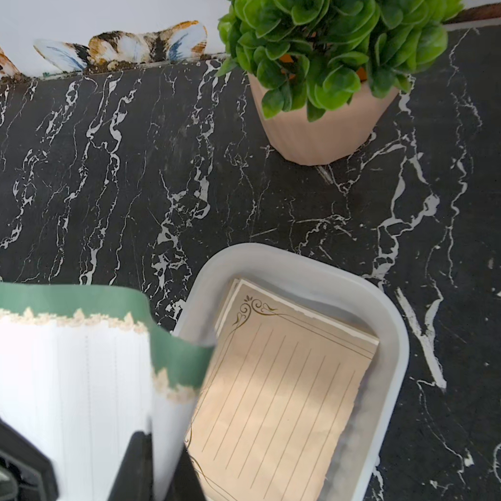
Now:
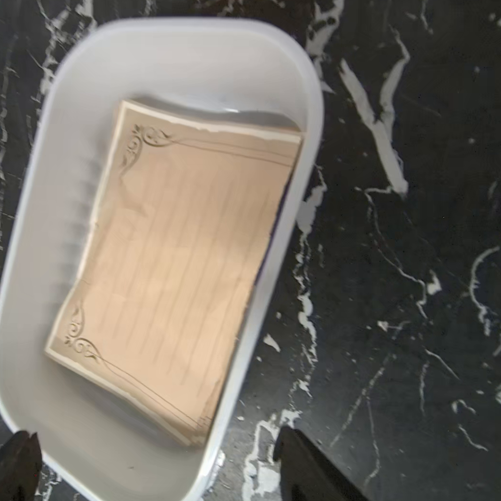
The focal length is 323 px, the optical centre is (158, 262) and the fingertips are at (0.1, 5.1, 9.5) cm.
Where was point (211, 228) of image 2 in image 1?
[306, 386]
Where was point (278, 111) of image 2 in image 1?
[359, 316]
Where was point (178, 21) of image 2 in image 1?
[300, 257]
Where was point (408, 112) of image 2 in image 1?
[444, 334]
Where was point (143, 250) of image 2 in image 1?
[246, 390]
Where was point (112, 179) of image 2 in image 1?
[225, 331]
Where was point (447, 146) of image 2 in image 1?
[471, 364]
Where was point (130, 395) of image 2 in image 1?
out of view
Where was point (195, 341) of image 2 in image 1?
[290, 474]
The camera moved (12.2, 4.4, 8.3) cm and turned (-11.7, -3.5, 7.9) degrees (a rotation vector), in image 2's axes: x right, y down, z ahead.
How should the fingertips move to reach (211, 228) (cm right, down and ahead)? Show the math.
In image 1: (306, 386)
Lens distortion: small
Without the rotation = (306, 386) rotated by (11.7, 3.5, -7.9) degrees = (334, 296)
Parallax in x = 334 - 211 = 123 px
Pixels from centre = 334 - 158 = 176 px
Depth = (focal length · move right - pixels from centre · move ahead) / parallax = (323 · 12.2 - 176 · 8.3) / 123 = (3940.6 - 1460.8) / 123 = 2479.8 / 123 = 20.2 cm
Right of the camera = (x - centre x) · depth / focal length = (211 - 158) · 20.2 / 323 = 3.3 cm
Down from the camera = (y - centre y) · depth / focal length = (228 - 262) · 20.2 / 323 = -2.1 cm
Offset = (right, down, depth) - fingertips = (3.3, -2.1, 20.2) - (0.1, 5.1, 9.5) = (3.2, -7.2, 10.7) cm
Is that point where the fingertips would close? no
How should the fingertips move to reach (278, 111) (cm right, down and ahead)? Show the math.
In image 1: (359, 316)
Lens distortion: small
Without the rotation = (359, 316) rotated by (11.7, 3.5, -7.9) degrees = (388, 220)
Parallax in x = 388 - 278 = 110 px
Pixels from centre = 388 - 158 = 230 px
Depth = (focal length · move right - pixels from centre · move ahead) / parallax = (323 · 12.2 - 230 · 8.3) / 110 = (3940.6 - 1909) / 110 = 2031.6 / 110 = 18.5 cm
Right of the camera ≈ 6.9 cm
Down from the camera ≈ -8.1 cm
Offset = (right, down, depth) - fingertips = (6.9, -8.1, 18.5) - (0.1, 5.1, 9.5) = (6.8, -13.2, 9.0) cm
Is that point where the fingertips would close? no
